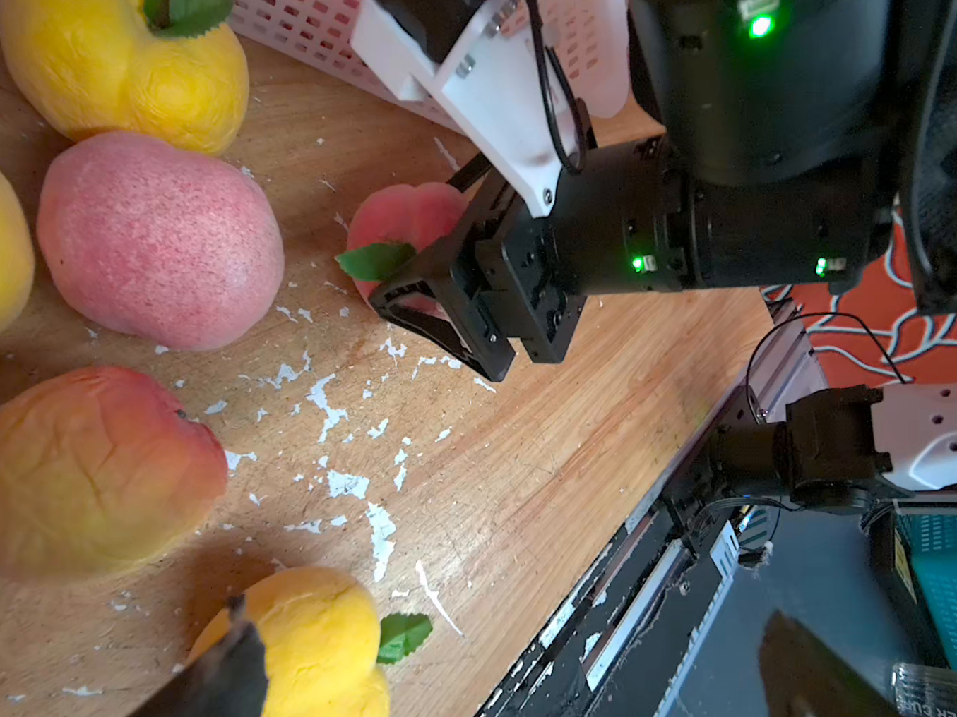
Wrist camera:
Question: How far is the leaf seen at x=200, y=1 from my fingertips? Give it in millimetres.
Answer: 225 mm.

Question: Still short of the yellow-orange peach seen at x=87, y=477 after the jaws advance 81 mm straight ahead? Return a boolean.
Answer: false

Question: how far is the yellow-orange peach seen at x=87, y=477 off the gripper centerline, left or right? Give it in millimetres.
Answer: Looks like 125 mm to the left.

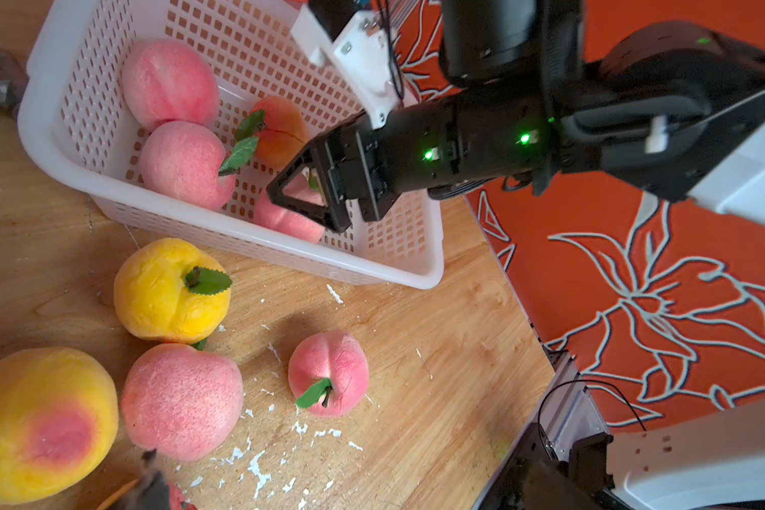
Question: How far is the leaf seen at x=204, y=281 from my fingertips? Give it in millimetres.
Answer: 190 mm.

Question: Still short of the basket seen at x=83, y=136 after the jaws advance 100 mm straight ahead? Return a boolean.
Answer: true

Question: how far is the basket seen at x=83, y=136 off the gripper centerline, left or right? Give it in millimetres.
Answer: Looks like 186 mm to the left.

